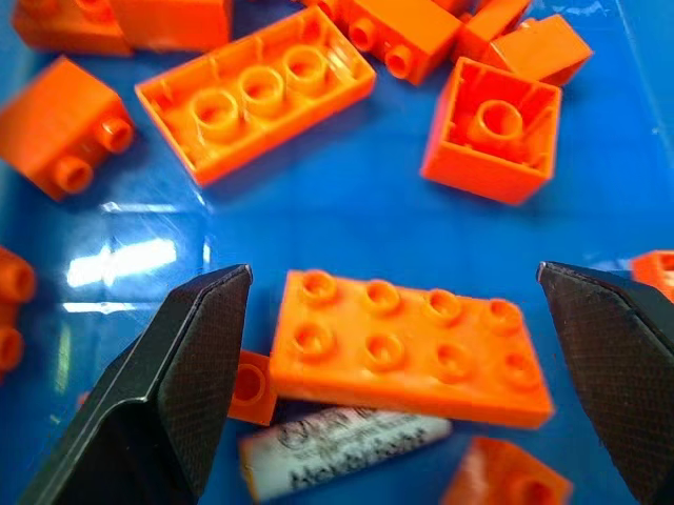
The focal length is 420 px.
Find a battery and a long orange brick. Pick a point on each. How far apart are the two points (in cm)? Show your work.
Battery: at (343, 449), depth ≈ 9.2 cm
Long orange brick: at (410, 348), depth ≈ 9.3 cm
Gap across the image ≈ 2.7 cm
Depth gap = 9.3 - 9.2 = 0.1 cm
Distance = √(gap across the image² + depth gap²) = √(2.7² + 0.1²) = 2.7 cm
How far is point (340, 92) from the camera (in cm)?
12.3
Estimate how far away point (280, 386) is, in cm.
8.7
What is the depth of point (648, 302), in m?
0.07
